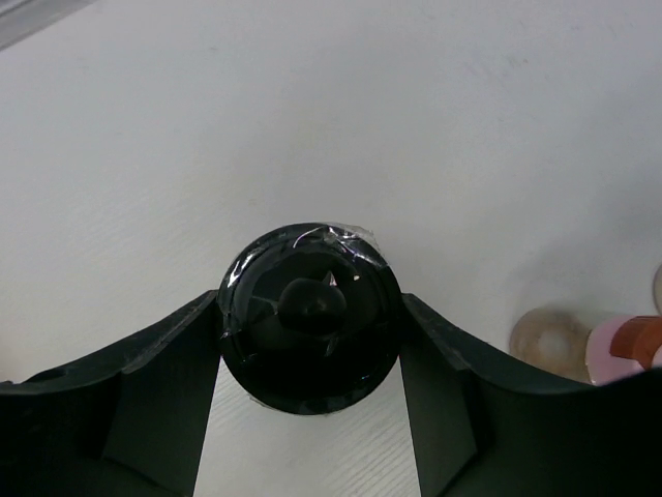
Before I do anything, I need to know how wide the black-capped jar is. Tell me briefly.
2.1 inches, roughly.
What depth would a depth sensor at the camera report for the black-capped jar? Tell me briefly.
Close to 4.6 inches.
